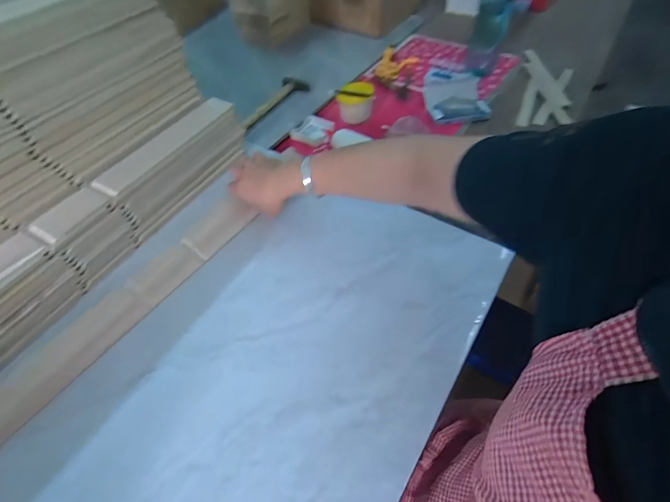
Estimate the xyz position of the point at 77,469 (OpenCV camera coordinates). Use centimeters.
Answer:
(-28.6, 24.3, 38.6)

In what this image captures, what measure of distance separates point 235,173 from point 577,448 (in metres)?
0.54

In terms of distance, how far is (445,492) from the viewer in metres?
0.38

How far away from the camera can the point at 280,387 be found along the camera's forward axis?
42.9 cm

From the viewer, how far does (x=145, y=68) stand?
556mm

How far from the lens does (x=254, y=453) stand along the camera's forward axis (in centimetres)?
39.0

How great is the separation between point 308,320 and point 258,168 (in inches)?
9.91

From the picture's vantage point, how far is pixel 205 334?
0.47m

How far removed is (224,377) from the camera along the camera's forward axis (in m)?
0.44

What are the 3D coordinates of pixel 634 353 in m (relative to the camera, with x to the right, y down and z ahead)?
(0.153, 0.052, 0.178)

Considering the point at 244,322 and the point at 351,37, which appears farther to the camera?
the point at 351,37

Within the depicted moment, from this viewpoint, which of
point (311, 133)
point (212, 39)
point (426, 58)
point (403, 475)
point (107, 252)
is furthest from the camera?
point (212, 39)

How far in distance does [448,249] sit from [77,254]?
54.6 cm

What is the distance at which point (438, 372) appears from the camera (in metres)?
0.43

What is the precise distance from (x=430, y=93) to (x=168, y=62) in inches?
22.06

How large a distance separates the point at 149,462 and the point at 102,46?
1.839ft

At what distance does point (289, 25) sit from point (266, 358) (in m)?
0.95

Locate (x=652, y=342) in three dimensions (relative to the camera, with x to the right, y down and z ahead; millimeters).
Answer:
(157, 45, 172)

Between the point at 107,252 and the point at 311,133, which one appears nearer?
the point at 107,252

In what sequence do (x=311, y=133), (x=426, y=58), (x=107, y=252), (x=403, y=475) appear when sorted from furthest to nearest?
1. (x=426, y=58)
2. (x=311, y=133)
3. (x=107, y=252)
4. (x=403, y=475)

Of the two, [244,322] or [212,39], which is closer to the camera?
[244,322]

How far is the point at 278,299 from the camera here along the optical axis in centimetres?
51.2

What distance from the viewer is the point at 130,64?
21.31 inches
